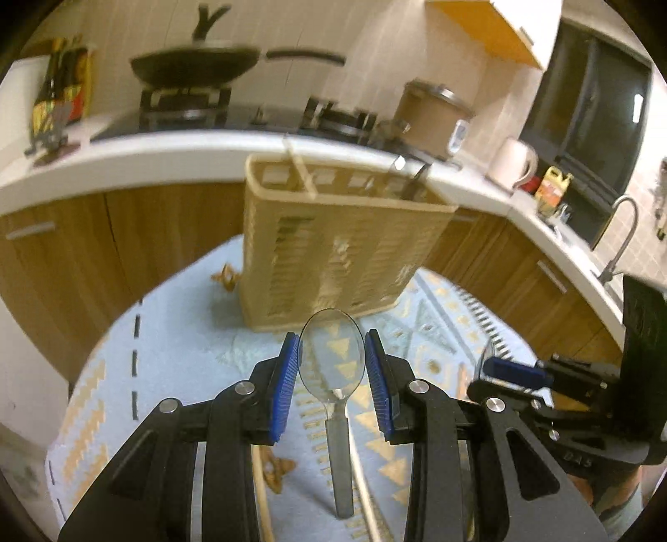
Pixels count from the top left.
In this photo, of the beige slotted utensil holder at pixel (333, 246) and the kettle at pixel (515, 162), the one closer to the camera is the beige slotted utensil holder.
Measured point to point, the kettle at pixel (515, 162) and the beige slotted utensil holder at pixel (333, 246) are 1.07 metres apart.
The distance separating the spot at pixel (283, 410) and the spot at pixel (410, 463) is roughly 0.18 metres.
